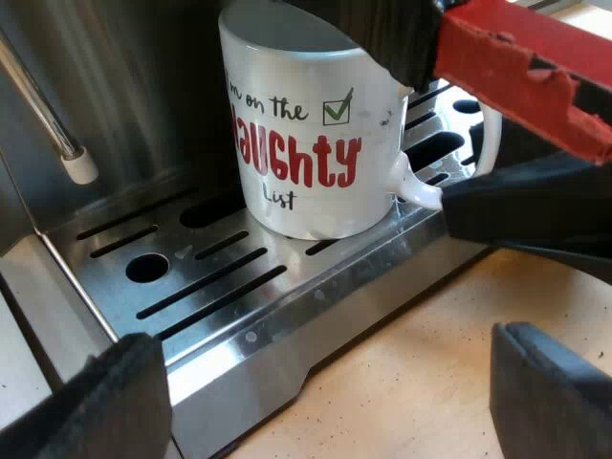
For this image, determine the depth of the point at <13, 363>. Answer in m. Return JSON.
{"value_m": 0.239}
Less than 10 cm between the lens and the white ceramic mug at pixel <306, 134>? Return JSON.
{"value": false}
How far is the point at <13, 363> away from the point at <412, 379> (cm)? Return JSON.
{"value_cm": 18.0}
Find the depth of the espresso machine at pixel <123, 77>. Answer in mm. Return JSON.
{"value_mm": 270}
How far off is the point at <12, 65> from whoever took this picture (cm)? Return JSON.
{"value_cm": 23.4}
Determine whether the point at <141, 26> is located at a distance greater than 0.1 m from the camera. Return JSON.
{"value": true}
